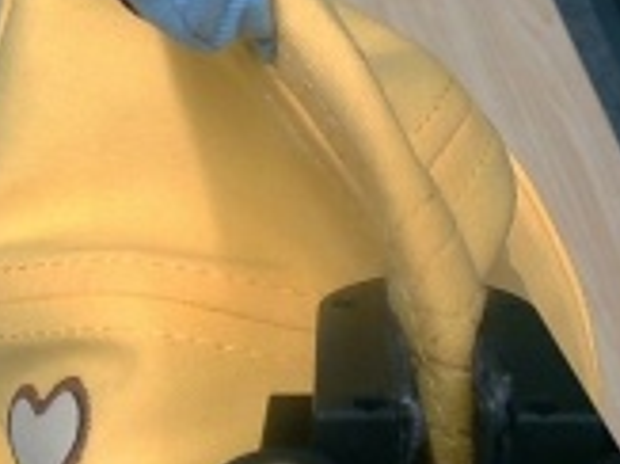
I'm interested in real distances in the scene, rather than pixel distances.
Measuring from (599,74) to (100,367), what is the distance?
4.707ft

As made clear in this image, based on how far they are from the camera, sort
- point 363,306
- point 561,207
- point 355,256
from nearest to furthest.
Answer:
point 363,306
point 355,256
point 561,207

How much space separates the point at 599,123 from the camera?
0.566 meters

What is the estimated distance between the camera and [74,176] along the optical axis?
141 millimetres

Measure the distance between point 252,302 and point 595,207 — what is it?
442 mm

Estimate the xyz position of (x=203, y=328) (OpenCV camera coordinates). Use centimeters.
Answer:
(-1.7, 1.6, 13.1)

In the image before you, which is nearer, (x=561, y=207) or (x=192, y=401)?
(x=192, y=401)

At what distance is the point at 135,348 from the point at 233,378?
0.016 metres

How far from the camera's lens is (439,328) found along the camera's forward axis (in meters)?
0.093

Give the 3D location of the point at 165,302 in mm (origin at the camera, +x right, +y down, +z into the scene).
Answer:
(-23, 11, 132)

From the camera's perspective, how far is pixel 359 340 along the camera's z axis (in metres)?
0.092

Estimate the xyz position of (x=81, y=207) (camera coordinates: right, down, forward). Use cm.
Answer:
(-3.8, -0.4, 14.0)

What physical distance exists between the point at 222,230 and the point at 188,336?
1.9 centimetres

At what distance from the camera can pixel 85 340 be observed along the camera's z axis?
13.0 centimetres

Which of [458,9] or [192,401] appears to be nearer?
[192,401]

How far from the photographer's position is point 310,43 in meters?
0.094

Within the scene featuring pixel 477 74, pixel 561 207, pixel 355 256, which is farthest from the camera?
pixel 477 74

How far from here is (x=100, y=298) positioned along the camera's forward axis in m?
0.133

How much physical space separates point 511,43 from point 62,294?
19.74 inches

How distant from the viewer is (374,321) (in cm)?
9.6

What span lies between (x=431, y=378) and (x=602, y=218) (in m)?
0.469

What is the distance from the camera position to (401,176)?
0.094 metres
